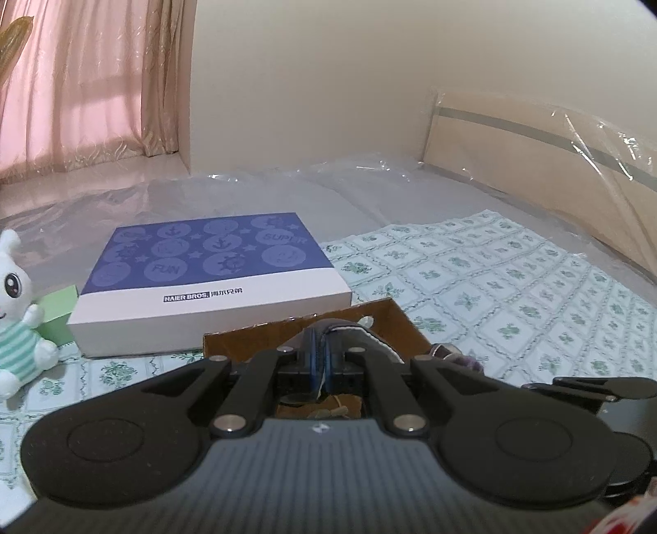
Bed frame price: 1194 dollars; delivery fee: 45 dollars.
Q: From where this photo was taken, how far away is the flat blue-and-white gift box seen at (213, 263) (m)?
A: The flat blue-and-white gift box seen at (213, 263) sits about 0.407 m away.
Q: What depth would a depth sensor at the camera report for pixel (361, 210) (m)?
A: Estimated at 0.800 m.
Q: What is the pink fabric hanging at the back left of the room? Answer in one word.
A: Curtain
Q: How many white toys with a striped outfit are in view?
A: There is one white toy with a striped outfit.
Q: The green block seen at (57, 307) and the plastic-wrapped headboard seen at (534, 143): which of them is farther from the lens?
A: the plastic-wrapped headboard
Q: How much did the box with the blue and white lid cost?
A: I can't tell from the photo what the box cost.
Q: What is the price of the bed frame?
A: The bed frame's price is 1194 dollars.
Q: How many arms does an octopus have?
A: An octopus has eight arms.
